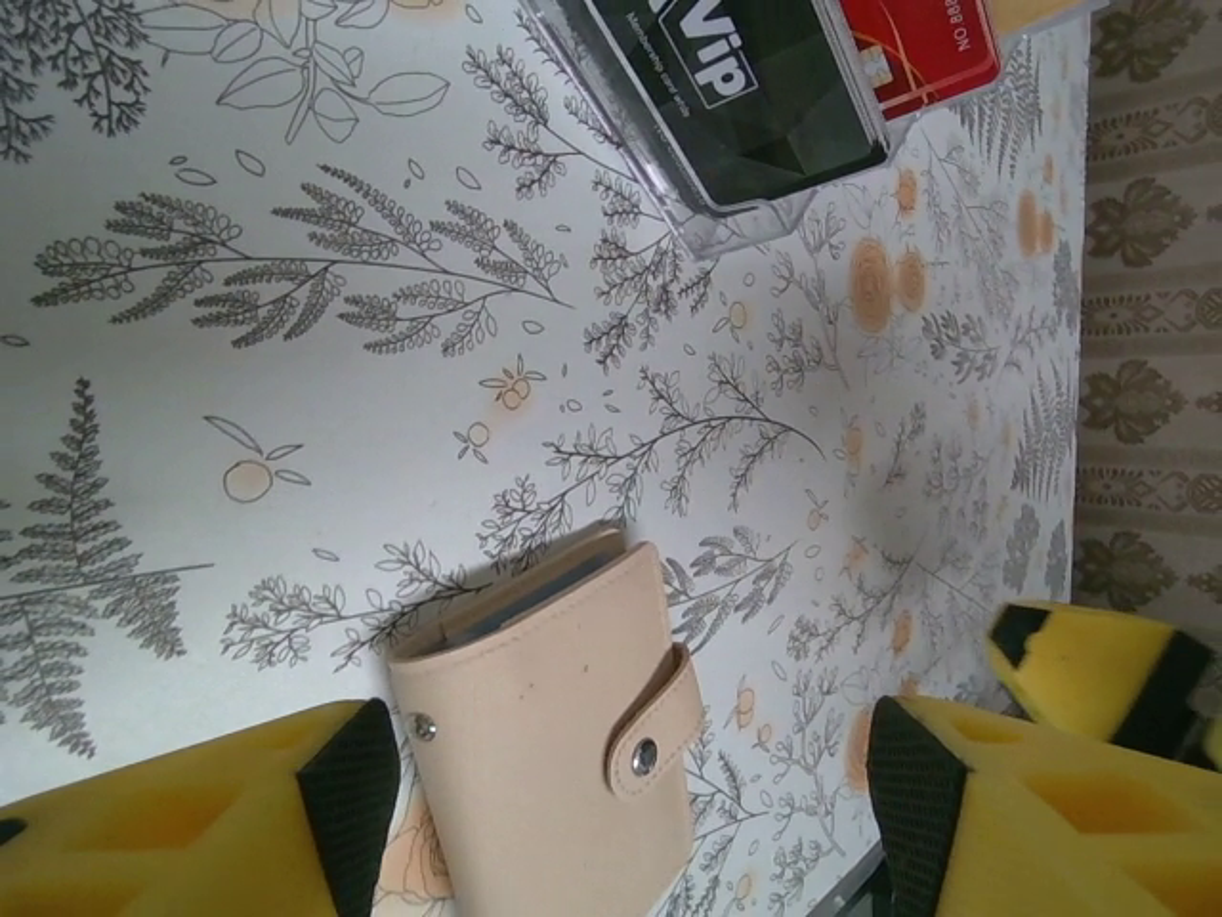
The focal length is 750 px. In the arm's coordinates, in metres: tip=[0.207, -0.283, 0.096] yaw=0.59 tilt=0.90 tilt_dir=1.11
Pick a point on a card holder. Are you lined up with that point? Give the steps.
Card holder: pixel (556, 736)
Where the gripper would land if it went straight down: (329, 618)
Error right in the image: about 0.047 m
Error up in the image: about -0.036 m
Image right, in the arm's axes = (cos(yaw), sin(yaw)) = (cos(0.59), sin(0.59)) = (0.831, 0.556)
Image up, in the arm's axes = (-sin(yaw), cos(yaw)) = (-0.556, 0.831)
Move = error right * image right + error up * image up = 0.047 * (0.831, 0.556) + (-0.036) * (-0.556, 0.831) = (0.059, -0.004) m
New position = tip + move = (0.207, -0.283) + (0.059, -0.004) = (0.266, -0.287) m
Distance to move = sqrt(0.059^2 + (-0.004)^2) = 0.059 m
Lined up (within 0.02 m)? 0.059 >= 0.02, so no
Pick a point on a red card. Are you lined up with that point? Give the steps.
Red card: pixel (917, 39)
Where the gripper would land if it went straight down: (329, 618)
Error right in the image: about 0.123 m
Error up in the image: about 0.133 m
Image right, in the arm's axes = (cos(yaw), sin(yaw)) = (cos(0.59), sin(0.59)) = (0.831, 0.556)
Image up, in the arm's axes = (-sin(yaw), cos(yaw)) = (-0.556, 0.831)
Move = error right * image right + error up * image up = 0.123 * (0.831, 0.556) + 0.133 * (-0.556, 0.831) = (0.028, 0.179) m
New position = tip + move = (0.207, -0.283) + (0.028, 0.179) = (0.235, -0.104) m
Distance to move = sqrt(0.028^2 + 0.179^2) = 0.181 m
Lined up (within 0.02 m)? 0.181 >= 0.02, so no
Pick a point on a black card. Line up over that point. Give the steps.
Black card: pixel (745, 88)
Where the gripper would land if it went straight down: (329, 618)
Error right in the image: about 0.093 m
Error up in the image: about 0.121 m
Image right, in the arm's axes = (cos(yaw), sin(yaw)) = (cos(0.59), sin(0.59)) = (0.831, 0.556)
Image up, in the arm's axes = (-sin(yaw), cos(yaw)) = (-0.556, 0.831)
Move = error right * image right + error up * image up = 0.093 * (0.831, 0.556) + 0.121 * (-0.556, 0.831) = (0.010, 0.152) m
New position = tip + move = (0.207, -0.283) + (0.010, 0.152) = (0.217, -0.131) m
Distance to move = sqrt(0.010^2 + 0.152^2) = 0.152 m
Lined up to begin with (within 0.02 m)? 0.152 >= 0.02, so no
